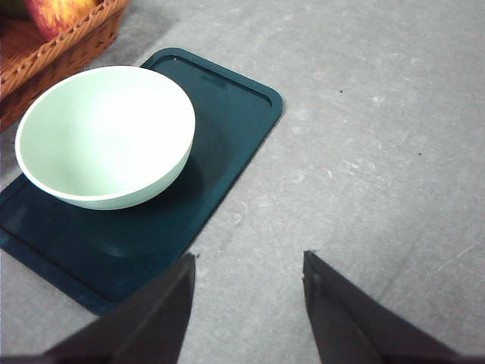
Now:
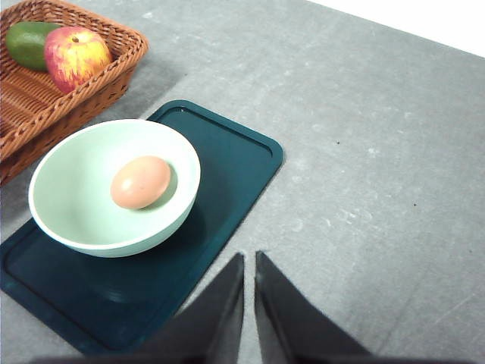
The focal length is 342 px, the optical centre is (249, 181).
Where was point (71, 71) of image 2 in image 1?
[54, 16]
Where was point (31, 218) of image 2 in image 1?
[21, 172]
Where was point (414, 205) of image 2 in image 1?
[419, 154]
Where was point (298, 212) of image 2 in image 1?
[299, 164]
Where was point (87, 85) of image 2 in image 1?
[71, 30]
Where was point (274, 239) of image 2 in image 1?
[274, 191]
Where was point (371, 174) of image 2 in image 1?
[375, 123]
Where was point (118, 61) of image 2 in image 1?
[104, 5]
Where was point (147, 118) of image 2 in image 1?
[138, 68]
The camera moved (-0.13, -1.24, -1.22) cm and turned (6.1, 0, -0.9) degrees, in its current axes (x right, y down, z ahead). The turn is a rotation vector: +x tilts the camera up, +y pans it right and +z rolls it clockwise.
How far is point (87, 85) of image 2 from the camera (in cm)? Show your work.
Same point in image 1: (71, 30)
Lens distortion: small
Corrected for the turn = (71, 30) rotated by (-6.1, 0, 0.9) degrees = (80, 69)
Disparity in y = 69 − 85 = -16 px
Pixels from centre = 69 − 181 = -112 px
Depth = (focal length × move down − pixels from centre × move ahead) ÷ disparity = (342 × (-1.24) − (-112) × (-1.22)) ÷ (-16) = (-424.08 − 136.64) ÷ (-16) = -560.72 ÷ (-16) = 35.0 cm
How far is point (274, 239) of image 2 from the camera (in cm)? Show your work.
Same point in image 1: (274, 191)
Lens distortion: small
Corrected for the turn = (274, 191) rotated by (-6.1, 0, 0.9) degrees = (274, 228)
Disparity in y = 228 − 239 = -11 px
Pixels from centre = 228 − 181 = 47 px
Depth = (focal length × move down − pixels from centre × move ahead) ÷ disparity = (342 × (-1.24) − 47 × (-1.22)) ÷ (-11) = (-424.08 − (-57.34)) ÷ (-11) = -366.74 ÷ (-11) = 33.3 cm
